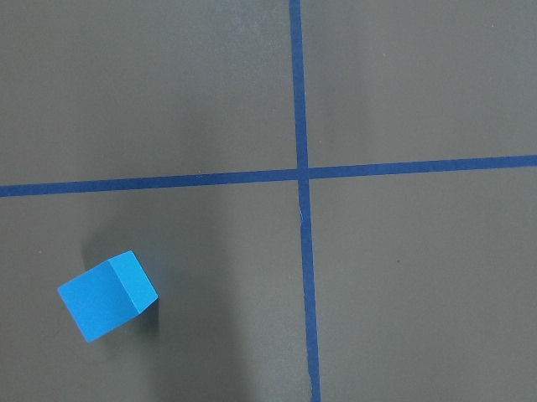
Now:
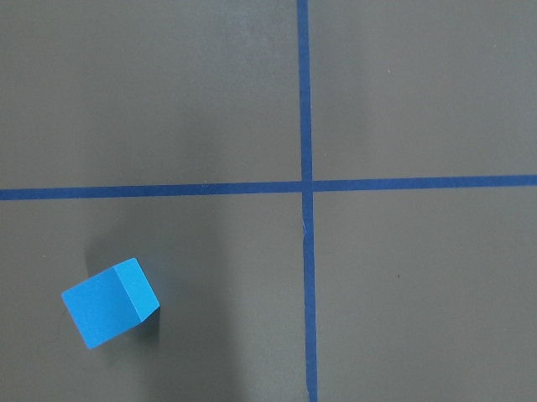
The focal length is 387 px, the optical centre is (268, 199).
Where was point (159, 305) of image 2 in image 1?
[157, 297]
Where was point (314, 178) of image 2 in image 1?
[309, 165]
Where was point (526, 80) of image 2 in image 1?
[523, 60]
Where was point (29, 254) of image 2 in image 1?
[26, 249]
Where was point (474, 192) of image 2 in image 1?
[472, 175]
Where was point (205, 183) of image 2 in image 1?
[200, 174]
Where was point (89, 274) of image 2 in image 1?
[85, 268]
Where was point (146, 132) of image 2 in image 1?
[139, 124]
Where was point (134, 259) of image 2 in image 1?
[130, 251]
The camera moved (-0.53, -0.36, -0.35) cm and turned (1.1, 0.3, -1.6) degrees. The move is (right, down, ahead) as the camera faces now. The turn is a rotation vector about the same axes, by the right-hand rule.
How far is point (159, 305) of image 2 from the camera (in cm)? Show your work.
Match in image 1: (157, 297)
Lens distortion: small
Corrected for the turn = (157, 297) rotated by (-1.1, -0.3, 1.6) degrees = (151, 302)
Disparity in x = 151 - 159 = -8 px, too small to triangulate
Estimated depth ≈ 35.2 cm
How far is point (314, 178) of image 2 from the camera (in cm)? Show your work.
Match in image 1: (309, 165)
Lens distortion: small
Corrected for the turn = (309, 165) rotated by (-1.1, -0.3, 1.6) degrees = (308, 174)
Disparity in x = 308 - 314 = -6 px, too small to triangulate
Estimated depth ≈ 35.8 cm
